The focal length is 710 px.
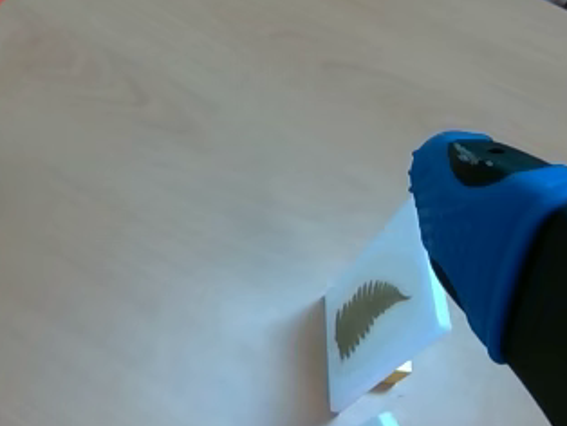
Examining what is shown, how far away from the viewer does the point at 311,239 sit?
418 mm

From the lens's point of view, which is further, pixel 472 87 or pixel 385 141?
pixel 472 87

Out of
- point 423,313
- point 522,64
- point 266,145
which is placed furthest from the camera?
point 522,64

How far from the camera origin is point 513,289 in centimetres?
10.4

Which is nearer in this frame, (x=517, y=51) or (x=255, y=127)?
(x=255, y=127)

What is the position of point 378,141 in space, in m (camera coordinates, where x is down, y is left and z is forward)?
(-0.048, -0.061, 0.468)

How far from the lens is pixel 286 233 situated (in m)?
0.414

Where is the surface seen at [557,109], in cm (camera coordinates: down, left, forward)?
(-7.8, -20.2, 53.5)

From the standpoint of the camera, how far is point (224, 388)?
361 millimetres

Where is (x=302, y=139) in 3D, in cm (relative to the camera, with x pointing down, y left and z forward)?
(-4.7, -1.2, 45.1)

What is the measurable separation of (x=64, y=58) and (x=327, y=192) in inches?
7.25

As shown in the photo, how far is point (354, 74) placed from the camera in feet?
1.617

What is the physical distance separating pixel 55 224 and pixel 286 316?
134mm

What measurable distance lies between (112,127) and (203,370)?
15.3 cm

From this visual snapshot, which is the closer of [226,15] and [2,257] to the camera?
[2,257]

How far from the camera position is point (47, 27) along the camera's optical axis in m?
0.436

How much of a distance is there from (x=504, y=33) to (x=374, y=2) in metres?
0.109

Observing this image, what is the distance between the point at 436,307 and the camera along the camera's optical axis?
0.290 meters

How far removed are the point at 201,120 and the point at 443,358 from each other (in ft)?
0.645

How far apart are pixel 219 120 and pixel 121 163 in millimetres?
71

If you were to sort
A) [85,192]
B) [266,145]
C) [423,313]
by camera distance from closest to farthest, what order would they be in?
[423,313]
[85,192]
[266,145]

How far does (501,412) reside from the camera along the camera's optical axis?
40.0 centimetres

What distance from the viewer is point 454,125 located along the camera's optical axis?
19.54 inches
